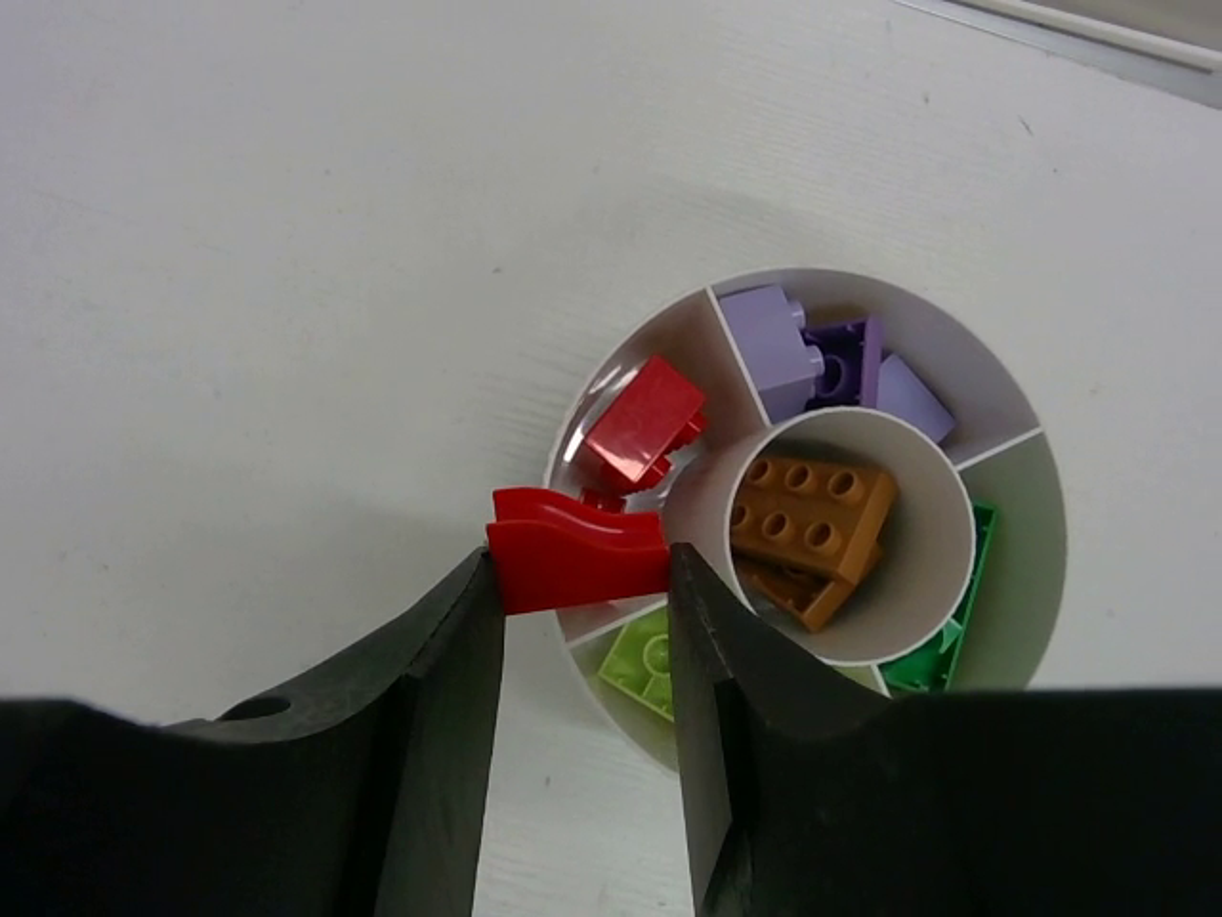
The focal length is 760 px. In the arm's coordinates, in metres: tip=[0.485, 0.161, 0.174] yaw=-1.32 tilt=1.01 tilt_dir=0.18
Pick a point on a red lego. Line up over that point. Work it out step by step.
Red lego: pixel (577, 551)
Spot straight below the gripper: (588, 561)
Offset right in the picture ≈ -0.003 m
Offset up in the picture ≈ 0.002 m
Picture right, in the arm's axes = (cos(yaw), sin(yaw)) = (cos(-1.32), sin(-1.32)) = (0.248, -0.969)
Picture up, in the arm's axes = (-sin(yaw), cos(yaw)) = (0.969, 0.248)
Move = offset right × picture right + offset up × picture up = -0.003 × (0.248, -0.969) + 0.002 × (0.969, 0.248) = (0.001, 0.003) m
New position = tip + move = (0.485, 0.161) + (0.001, 0.003) = (0.486, 0.164) m
Length of the move = √(0.001² + 0.003²) = 0.003 m
Lined up to begin with (within 0.02 m)? 0.003 < 0.02, so yes
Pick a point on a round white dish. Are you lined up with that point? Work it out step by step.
Round white dish: pixel (863, 287)
Spot straight below the gripper: (588, 561)
Offset right in the picture ≈ 0.081 m
Offset up in the picture ≈ 0.076 m
Picture right, in the arm's axes = (cos(yaw), sin(yaw)) = (cos(-1.32), sin(-1.32)) = (0.248, -0.969)
Picture up, in the arm's axes = (-sin(yaw), cos(yaw)) = (0.969, 0.248)
Move = offset right × picture right + offset up × picture up = 0.081 × (0.248, -0.969) + 0.076 × (0.969, 0.248) = (0.094, -0.060) m
New position = tip + move = (0.485, 0.161) + (0.094, -0.060) = (0.579, 0.101) m
Length of the move = √(0.094² + (-0.060)²) = 0.112 m
Lined up (within 0.02 m)? 0.112 ≥ 0.02, so no
